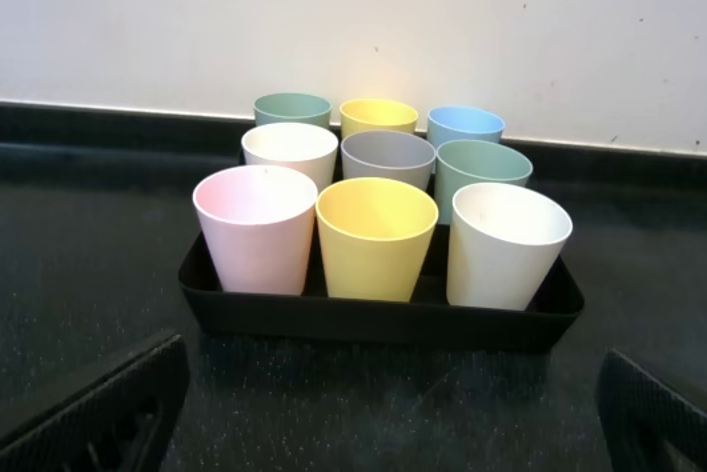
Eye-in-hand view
> If a caption for this image read 'the yellow cup at <377, 212> is on the left, the white cup at <510, 224> is on the right', would the caption contain an error?
No.
> If the photo were rotated 180 degrees, would the yellow cup at <377, 212> be to the left or right of the pink cup at <253, 199>?
Left.
> Splitting the picture with one vertical line so the white cup at <510, 224> and the pink cup at <253, 199> land on different sides, which side gets the white cup at <510, 224>: right or left?
Right.
